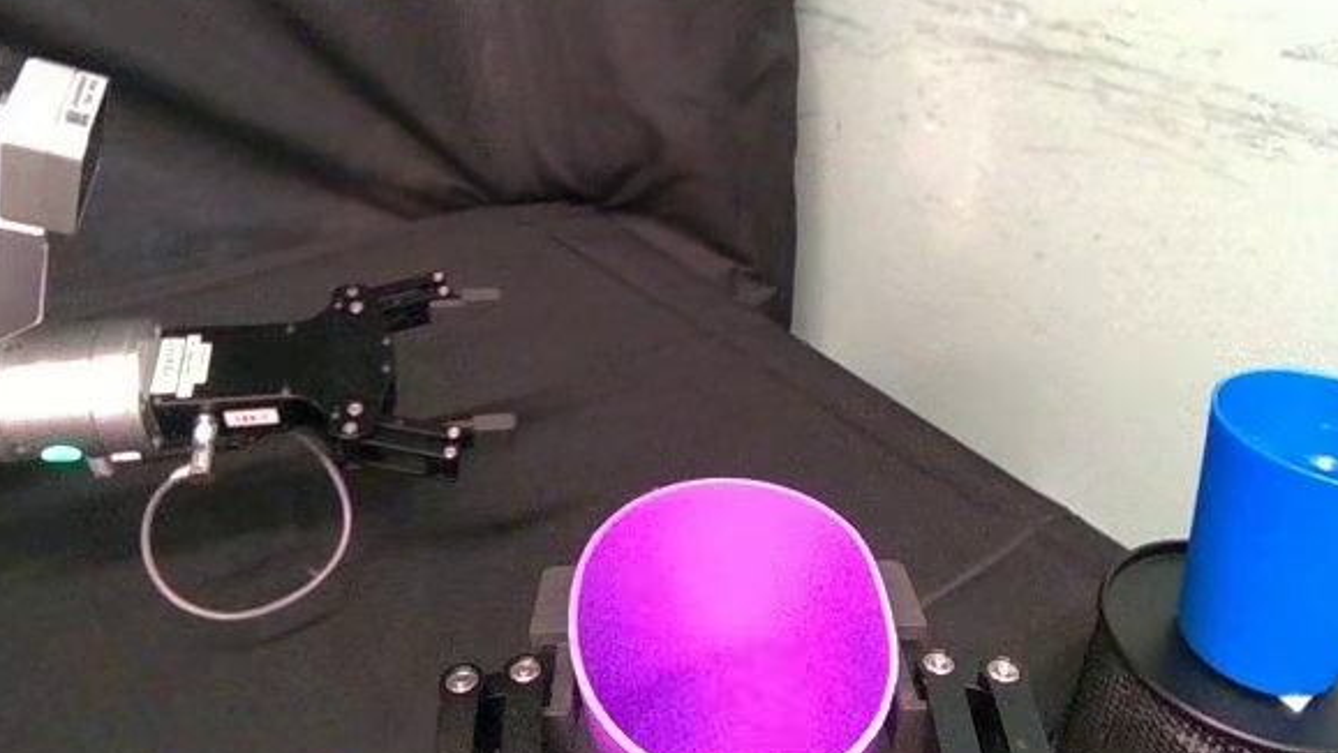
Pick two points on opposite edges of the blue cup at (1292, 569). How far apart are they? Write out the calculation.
Actual size: about 9.7 cm
Opposite edges: (1274, 695), (1320, 375)
Apparent size = sqrt((1320 - 1274)^2 + (695 - 375)^2) = 323 px
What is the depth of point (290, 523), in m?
0.48
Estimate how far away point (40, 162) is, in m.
0.28
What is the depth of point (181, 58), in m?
0.69
